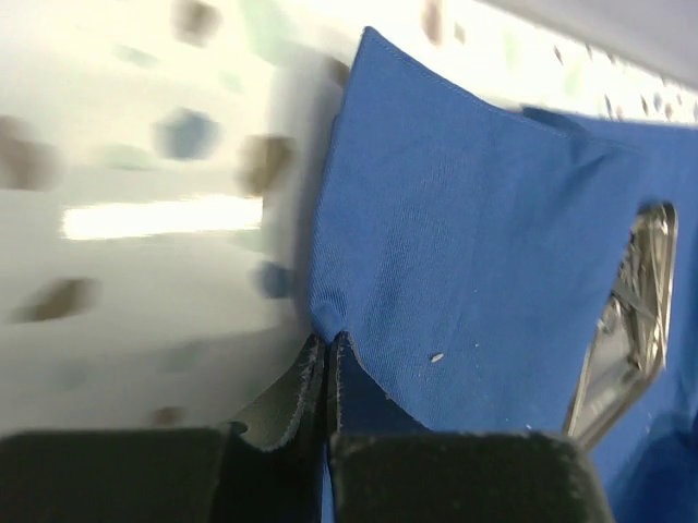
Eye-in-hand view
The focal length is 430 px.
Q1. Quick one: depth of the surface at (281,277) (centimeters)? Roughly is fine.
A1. 14 centimeters.

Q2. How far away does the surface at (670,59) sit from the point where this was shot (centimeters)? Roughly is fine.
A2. I'd say 33 centimeters.

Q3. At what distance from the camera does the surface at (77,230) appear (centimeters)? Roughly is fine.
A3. Somewhere near 10 centimeters.

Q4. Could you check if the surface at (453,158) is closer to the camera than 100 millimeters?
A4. Nope.

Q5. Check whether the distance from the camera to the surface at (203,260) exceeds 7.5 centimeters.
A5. Yep.

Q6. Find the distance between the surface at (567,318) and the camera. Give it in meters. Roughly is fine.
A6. Its depth is about 0.23 meters.

